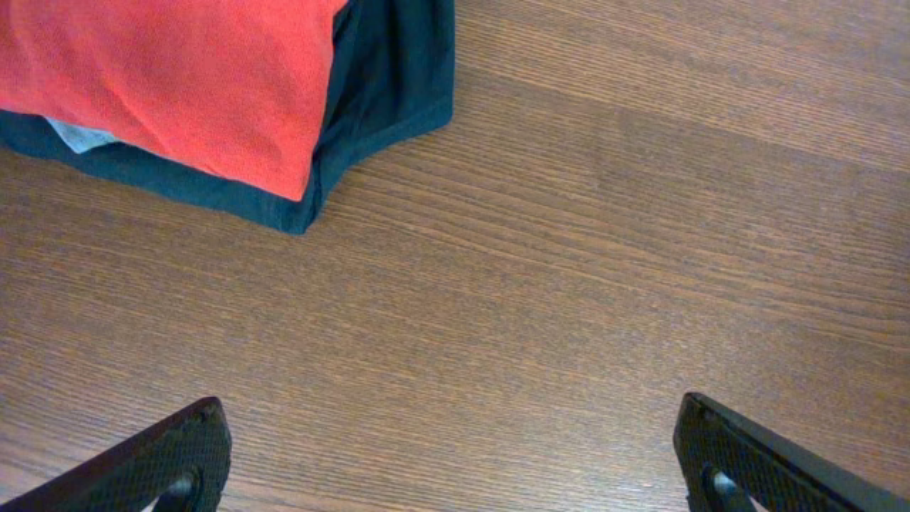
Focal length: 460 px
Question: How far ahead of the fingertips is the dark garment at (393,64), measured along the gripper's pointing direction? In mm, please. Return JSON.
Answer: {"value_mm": 202}

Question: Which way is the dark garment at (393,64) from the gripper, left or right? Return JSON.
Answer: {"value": "left"}

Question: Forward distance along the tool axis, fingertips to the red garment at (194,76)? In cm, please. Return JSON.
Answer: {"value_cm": 10.1}

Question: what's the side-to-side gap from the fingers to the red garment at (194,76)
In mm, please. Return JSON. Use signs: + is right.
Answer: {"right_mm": -91}

